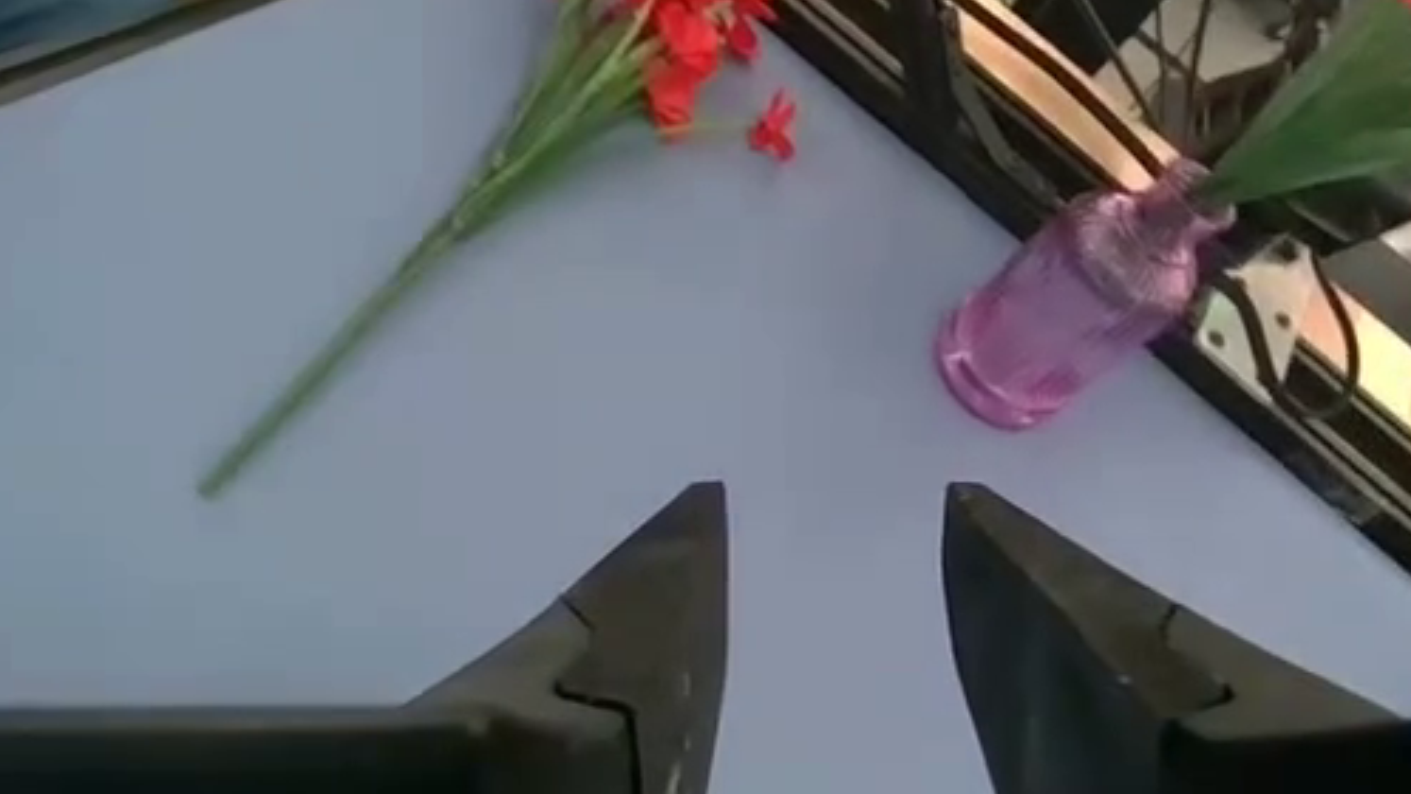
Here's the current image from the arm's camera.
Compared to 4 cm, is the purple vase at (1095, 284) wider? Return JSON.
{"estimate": true}
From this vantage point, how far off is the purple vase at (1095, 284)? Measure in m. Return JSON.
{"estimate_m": 0.343}
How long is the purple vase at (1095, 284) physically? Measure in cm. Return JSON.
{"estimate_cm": 12.3}
